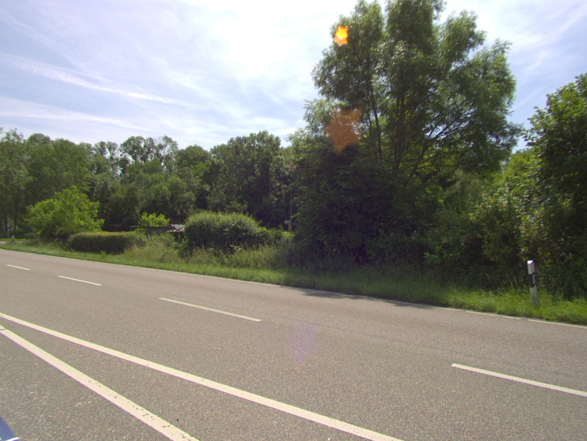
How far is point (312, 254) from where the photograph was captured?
13.3 meters

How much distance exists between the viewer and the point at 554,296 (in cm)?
745

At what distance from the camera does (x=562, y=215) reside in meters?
9.52

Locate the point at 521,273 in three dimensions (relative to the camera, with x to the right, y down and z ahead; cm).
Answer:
(549, 123, 929)

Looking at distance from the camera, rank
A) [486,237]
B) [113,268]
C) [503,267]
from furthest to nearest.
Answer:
[113,268] → [486,237] → [503,267]

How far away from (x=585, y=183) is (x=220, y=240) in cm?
1328

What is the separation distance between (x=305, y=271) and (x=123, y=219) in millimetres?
69710

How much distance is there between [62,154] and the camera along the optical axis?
58.9m

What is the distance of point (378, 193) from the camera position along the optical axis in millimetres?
12334

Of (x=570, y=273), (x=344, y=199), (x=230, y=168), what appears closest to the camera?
(x=570, y=273)

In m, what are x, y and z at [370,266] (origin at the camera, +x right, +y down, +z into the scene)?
(2.42, 1.42, 11.94)

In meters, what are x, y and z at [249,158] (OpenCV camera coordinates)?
(-8.22, -11.05, 69.40)

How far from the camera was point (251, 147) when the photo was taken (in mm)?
68602

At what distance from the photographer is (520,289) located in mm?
8937

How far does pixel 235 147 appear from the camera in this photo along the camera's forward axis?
68.5 m

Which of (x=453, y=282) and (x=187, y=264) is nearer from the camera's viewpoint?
(x=453, y=282)

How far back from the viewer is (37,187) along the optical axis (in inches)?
2153

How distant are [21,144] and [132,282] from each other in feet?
189

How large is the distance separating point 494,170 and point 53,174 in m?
63.1

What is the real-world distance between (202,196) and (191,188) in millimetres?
4276

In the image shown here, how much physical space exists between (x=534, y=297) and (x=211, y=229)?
13315 millimetres

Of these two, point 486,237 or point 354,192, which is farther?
point 354,192

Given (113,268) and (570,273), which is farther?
(113,268)
